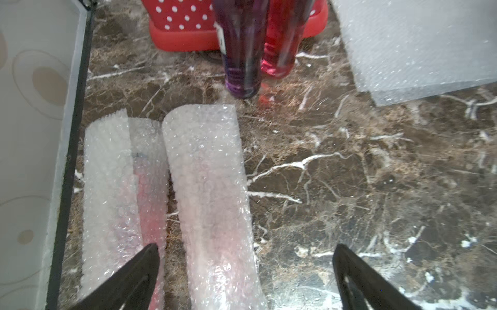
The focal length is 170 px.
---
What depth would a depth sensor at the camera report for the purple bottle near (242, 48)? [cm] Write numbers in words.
Eighteen centimetres.
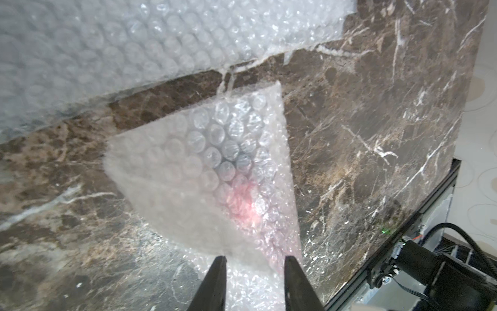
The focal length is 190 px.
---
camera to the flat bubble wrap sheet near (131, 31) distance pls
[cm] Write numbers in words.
Eleven centimetres.
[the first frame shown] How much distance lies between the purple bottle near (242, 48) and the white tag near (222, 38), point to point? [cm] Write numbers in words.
Two centimetres.
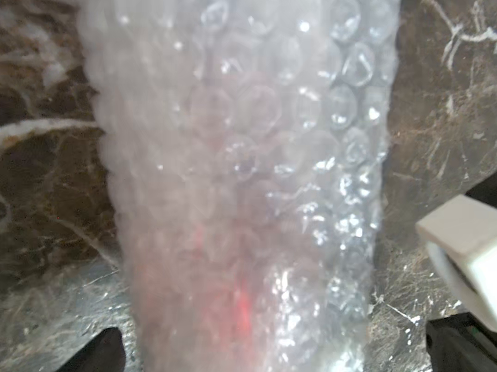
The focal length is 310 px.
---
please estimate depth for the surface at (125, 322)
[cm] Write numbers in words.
Fourteen centimetres.
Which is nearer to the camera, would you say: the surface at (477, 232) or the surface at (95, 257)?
The surface at (477, 232).
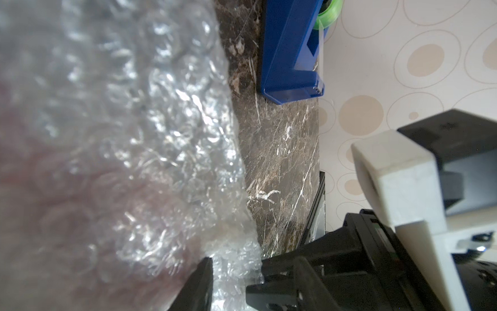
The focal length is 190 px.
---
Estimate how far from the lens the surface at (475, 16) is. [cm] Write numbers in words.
Thirty-four centimetres.
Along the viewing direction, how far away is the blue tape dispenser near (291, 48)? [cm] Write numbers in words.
Twenty centimetres.
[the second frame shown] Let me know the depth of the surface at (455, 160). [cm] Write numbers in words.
Fifty-one centimetres.
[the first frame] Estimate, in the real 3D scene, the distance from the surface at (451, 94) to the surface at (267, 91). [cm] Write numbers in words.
Twenty-eight centimetres.
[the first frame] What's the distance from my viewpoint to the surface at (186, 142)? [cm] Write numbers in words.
Seventeen centimetres.
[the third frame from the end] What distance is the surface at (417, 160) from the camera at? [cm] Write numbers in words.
Thirty-six centimetres.
